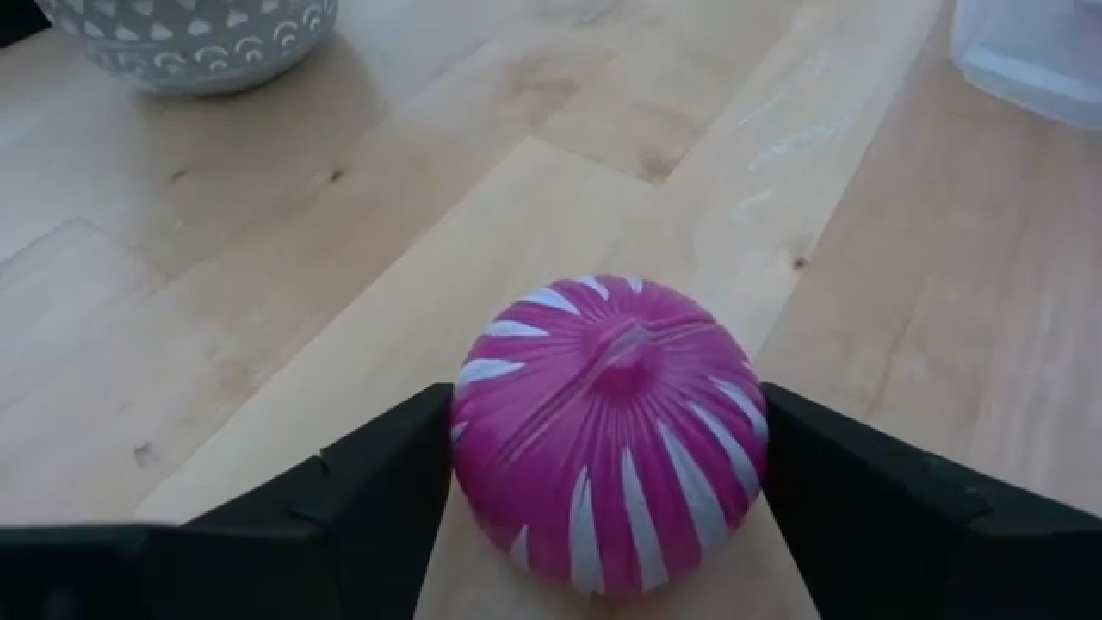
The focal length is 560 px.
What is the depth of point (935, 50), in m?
0.20
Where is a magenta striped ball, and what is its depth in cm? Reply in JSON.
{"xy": [610, 433], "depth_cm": 7.9}
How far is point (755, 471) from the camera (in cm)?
8.6
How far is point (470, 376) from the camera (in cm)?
9.2
